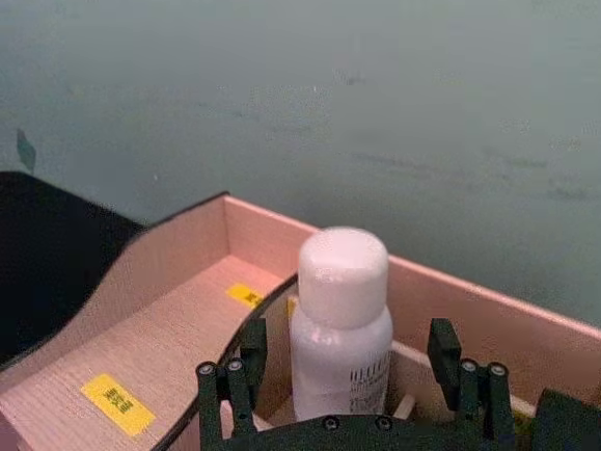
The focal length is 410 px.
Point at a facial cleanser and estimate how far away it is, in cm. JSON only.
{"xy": [340, 332], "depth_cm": 15.6}
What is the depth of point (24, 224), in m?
0.545
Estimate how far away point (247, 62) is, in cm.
35.8
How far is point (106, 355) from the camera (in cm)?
24.4
